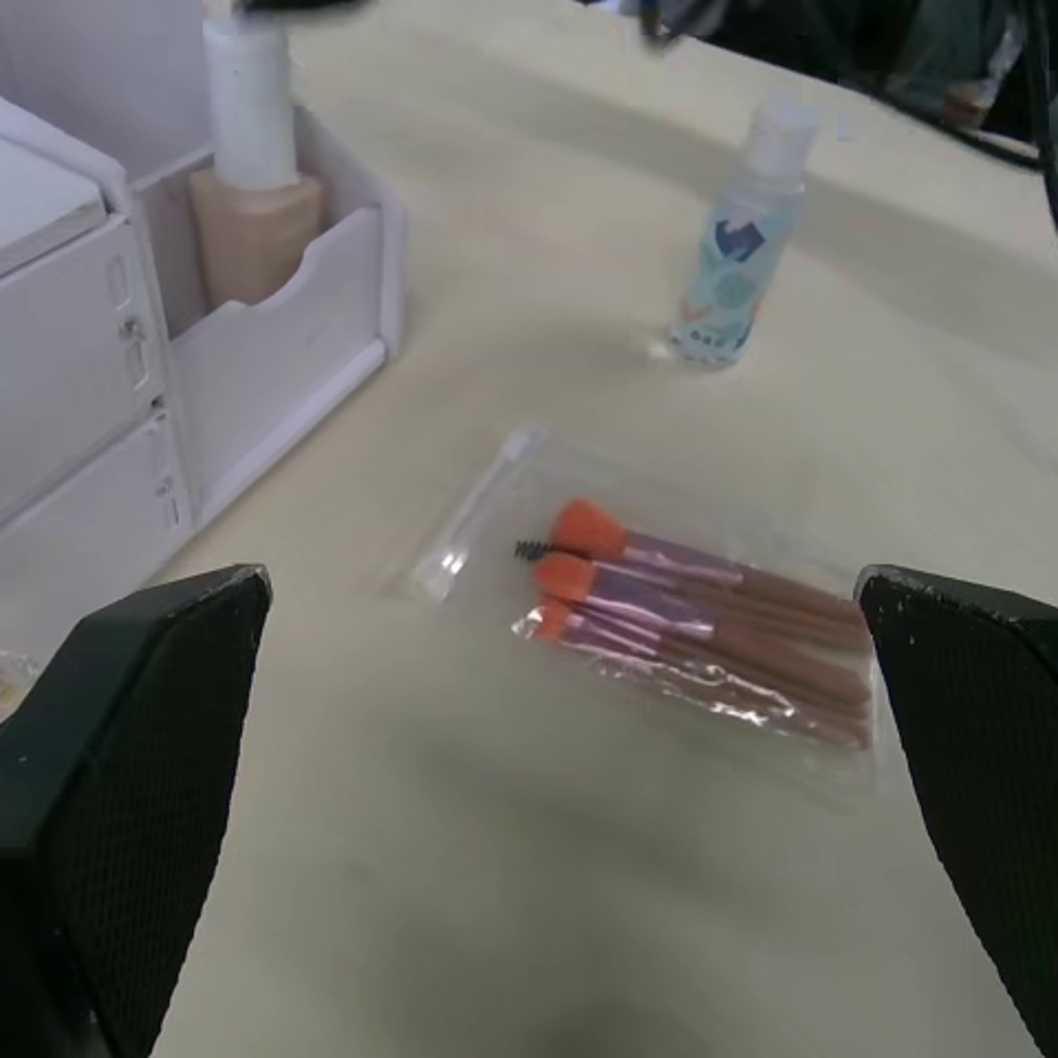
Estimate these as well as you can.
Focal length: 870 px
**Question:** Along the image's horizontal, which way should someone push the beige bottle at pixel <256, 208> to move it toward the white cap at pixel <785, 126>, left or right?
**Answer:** Right

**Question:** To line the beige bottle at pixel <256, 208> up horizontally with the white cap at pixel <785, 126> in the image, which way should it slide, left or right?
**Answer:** Right

